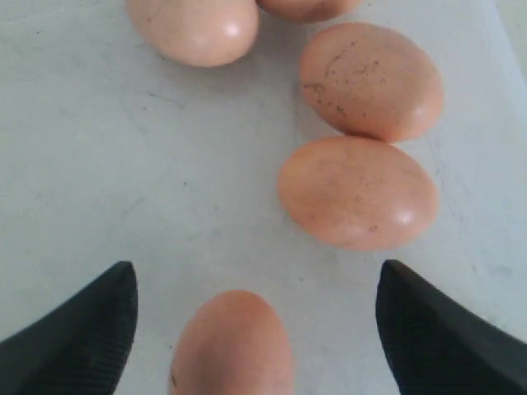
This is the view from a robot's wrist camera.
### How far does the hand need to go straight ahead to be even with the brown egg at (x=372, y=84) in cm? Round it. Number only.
4

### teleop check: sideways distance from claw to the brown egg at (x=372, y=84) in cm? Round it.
right 4

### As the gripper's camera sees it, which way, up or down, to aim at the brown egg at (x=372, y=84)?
up

